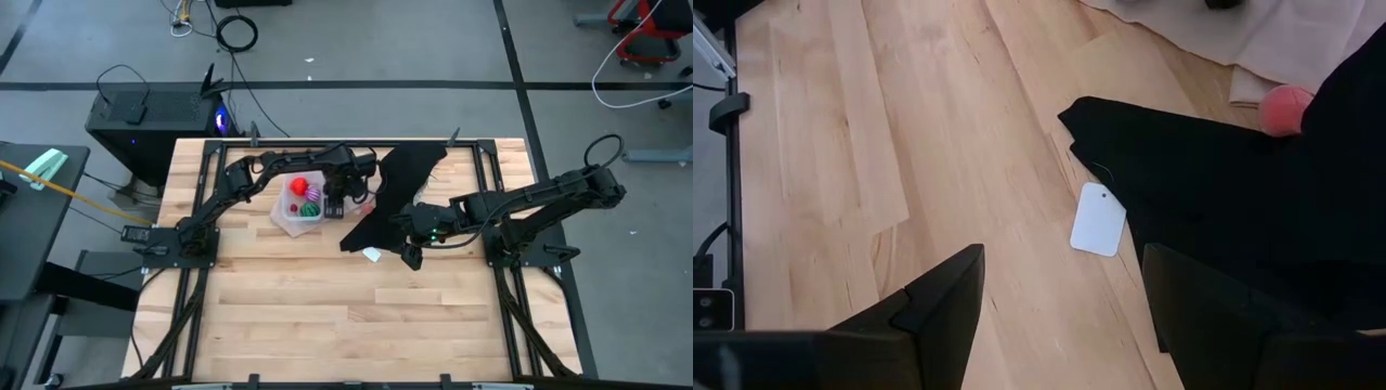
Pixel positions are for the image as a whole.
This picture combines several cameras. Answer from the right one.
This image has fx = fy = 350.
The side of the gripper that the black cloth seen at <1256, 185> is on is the right.
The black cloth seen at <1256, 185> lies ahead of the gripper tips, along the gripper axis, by 13 cm.
